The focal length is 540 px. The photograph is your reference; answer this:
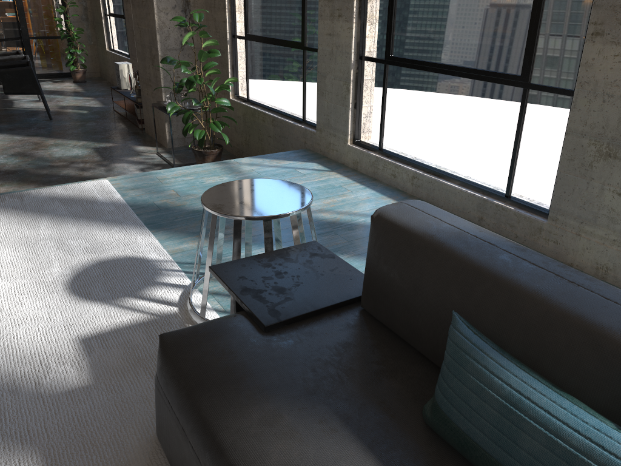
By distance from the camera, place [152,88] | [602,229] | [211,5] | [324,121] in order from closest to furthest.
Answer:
[602,229] → [324,121] → [211,5] → [152,88]

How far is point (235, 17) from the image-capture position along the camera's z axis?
218 inches

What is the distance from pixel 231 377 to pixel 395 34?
290cm

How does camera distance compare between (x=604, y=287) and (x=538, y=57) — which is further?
(x=538, y=57)

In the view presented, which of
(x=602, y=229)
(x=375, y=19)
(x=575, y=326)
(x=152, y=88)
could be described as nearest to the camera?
(x=575, y=326)

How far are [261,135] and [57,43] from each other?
793 centimetres

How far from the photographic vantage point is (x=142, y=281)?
248 cm

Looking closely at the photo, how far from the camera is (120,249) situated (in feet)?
9.12

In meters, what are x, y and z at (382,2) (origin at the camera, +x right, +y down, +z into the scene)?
(0.48, -1.54, 3.59)

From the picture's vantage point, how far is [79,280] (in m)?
2.48

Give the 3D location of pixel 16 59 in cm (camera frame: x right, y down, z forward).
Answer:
(-461, -271, 842)

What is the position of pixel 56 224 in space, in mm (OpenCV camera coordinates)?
(-1452, -50, 3070)

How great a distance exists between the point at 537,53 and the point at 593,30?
348 millimetres

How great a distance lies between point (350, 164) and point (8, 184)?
3287 millimetres

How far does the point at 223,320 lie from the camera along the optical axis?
4.97 feet

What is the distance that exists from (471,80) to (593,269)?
124cm

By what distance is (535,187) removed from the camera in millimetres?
2864

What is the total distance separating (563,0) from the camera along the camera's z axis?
2530 millimetres

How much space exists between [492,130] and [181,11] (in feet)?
13.6

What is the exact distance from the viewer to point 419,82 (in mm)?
3447

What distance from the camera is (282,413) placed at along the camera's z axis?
117 centimetres

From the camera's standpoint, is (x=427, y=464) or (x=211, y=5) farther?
(x=211, y=5)

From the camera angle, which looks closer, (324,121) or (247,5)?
(324,121)
